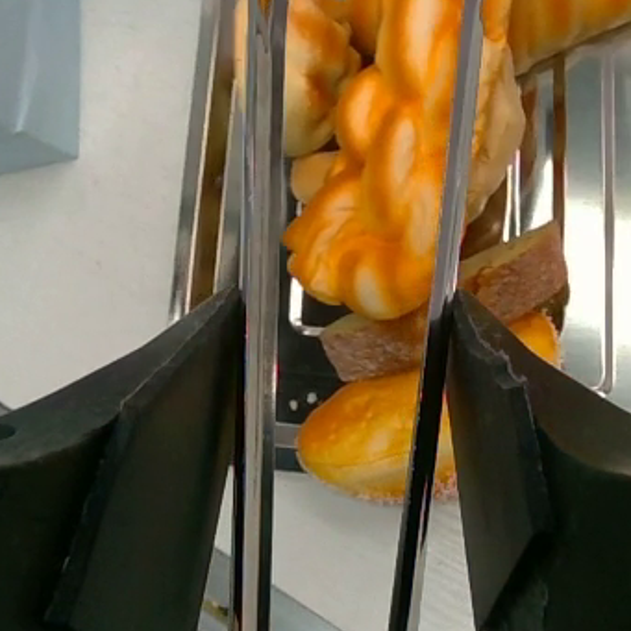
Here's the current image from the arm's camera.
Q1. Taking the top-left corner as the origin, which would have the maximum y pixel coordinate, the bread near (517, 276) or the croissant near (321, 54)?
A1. The bread.

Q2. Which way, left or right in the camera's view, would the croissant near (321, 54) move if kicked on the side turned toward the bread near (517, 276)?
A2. Left.

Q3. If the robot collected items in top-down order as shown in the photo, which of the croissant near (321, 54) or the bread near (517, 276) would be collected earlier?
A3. The croissant.

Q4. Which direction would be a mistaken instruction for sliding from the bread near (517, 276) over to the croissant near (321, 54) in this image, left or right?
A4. Right.

